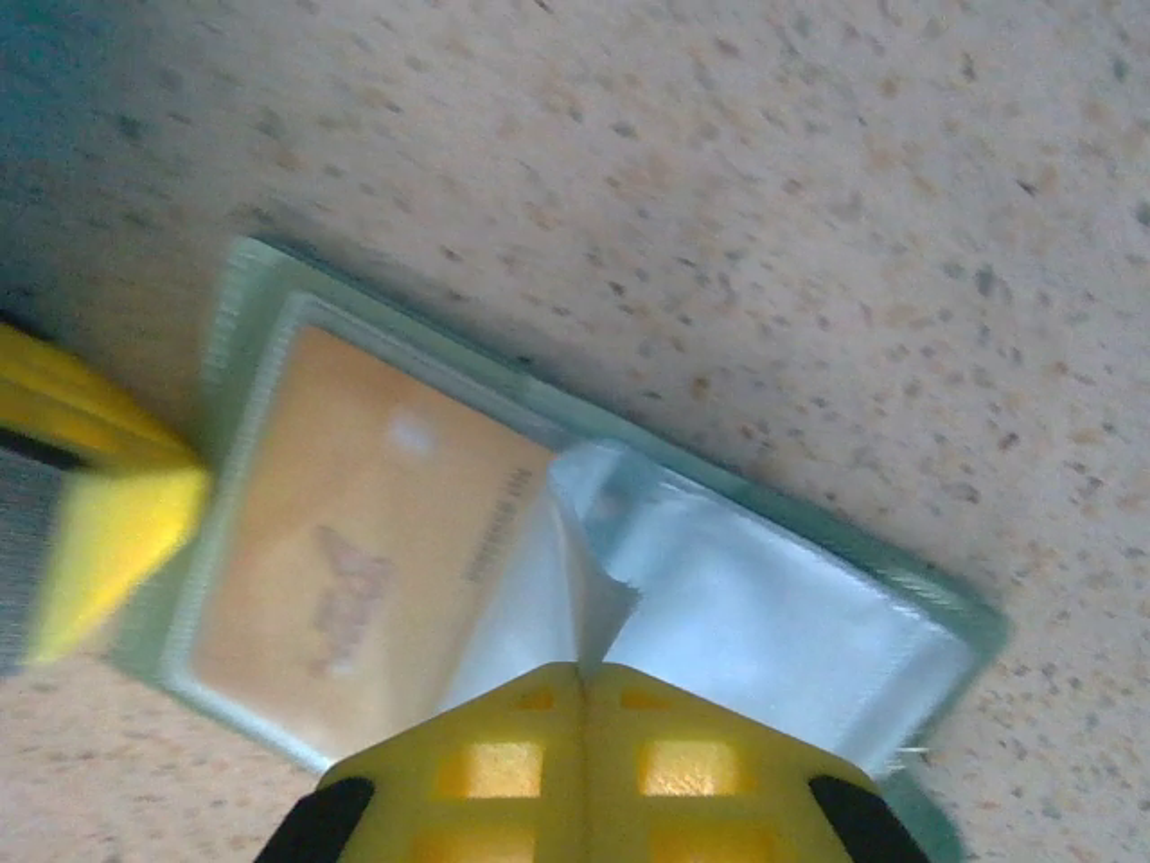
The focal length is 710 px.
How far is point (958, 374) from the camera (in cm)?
12.5
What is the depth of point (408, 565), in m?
0.145
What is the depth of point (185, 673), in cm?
15.8
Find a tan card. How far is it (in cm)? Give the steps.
Location: (389, 493)
Edge pixels: (245, 504), (473, 614)
Apparent size = sqrt((473 - 245)^2 + (614 - 504)^2) = 253 px
Physical size ≈ 5.3 cm
Distance = focal length * physical size / apparent size = 710 * 5.3 / 253 = 14.9 cm
